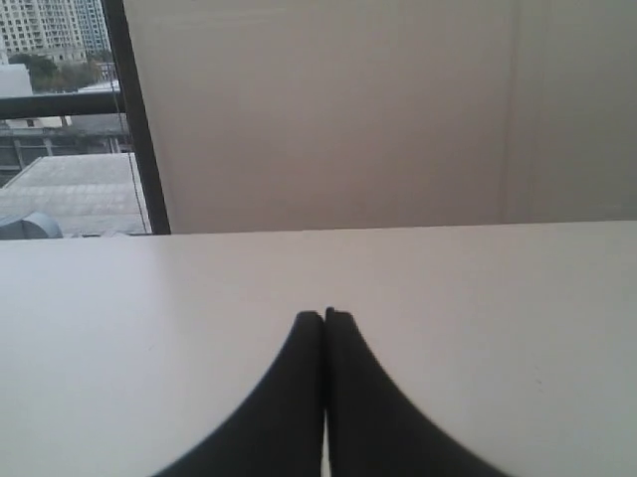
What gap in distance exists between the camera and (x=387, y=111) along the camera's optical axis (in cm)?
75.7

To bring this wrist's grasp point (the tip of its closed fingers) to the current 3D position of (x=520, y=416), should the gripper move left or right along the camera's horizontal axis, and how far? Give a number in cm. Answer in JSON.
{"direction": "right", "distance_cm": 15.3}

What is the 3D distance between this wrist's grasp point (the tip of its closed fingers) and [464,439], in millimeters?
292

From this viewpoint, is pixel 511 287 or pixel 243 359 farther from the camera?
pixel 511 287

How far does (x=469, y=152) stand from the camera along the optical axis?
2.551 feet

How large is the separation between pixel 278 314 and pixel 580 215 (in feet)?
1.854

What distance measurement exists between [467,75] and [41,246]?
69.4 centimetres

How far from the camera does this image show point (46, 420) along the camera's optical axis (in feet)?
1.312

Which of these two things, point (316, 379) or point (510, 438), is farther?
point (510, 438)

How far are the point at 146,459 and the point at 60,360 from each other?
17.7 cm

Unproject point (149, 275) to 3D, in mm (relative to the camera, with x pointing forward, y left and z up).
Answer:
(639, 217, -77)

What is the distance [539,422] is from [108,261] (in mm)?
566

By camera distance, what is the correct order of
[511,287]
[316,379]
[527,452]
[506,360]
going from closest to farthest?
[316,379]
[527,452]
[506,360]
[511,287]

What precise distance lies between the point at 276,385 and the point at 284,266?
0.561 meters

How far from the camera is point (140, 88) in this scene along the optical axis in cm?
75.9

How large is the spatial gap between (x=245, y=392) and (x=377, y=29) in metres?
0.534

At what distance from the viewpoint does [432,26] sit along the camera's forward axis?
70.8 cm

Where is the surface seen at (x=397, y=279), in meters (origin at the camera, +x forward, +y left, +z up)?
(0.590, -0.098, -0.076)

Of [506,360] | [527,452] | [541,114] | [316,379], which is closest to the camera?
[316,379]

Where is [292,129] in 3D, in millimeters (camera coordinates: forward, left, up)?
(776, 39, 138)

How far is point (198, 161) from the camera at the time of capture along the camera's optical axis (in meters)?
0.804

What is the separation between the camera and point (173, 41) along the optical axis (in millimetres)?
733

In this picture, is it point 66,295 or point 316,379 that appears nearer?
point 316,379

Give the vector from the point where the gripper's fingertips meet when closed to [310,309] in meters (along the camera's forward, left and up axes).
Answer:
(0.420, 0.009, -0.071)

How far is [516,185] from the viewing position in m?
0.797

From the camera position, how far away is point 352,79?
741 millimetres

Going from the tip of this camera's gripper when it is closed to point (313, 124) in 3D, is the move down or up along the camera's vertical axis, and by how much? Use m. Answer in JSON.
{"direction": "up", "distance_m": 0.177}
